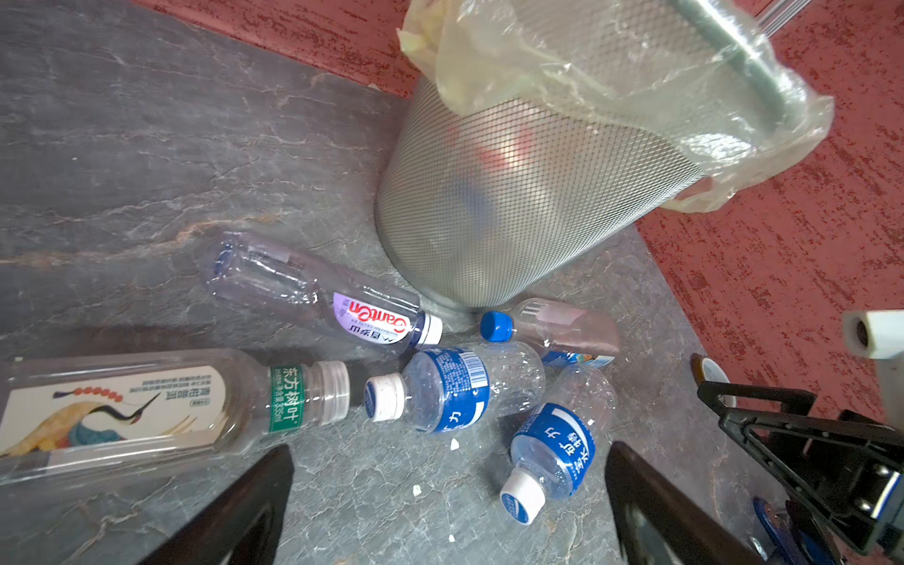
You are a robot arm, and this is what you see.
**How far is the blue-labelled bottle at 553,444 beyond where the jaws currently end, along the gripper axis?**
roughly 12 cm

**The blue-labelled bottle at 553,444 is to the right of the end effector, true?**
yes

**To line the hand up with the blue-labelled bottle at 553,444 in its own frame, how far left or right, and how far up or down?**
9 cm right; 15 cm down

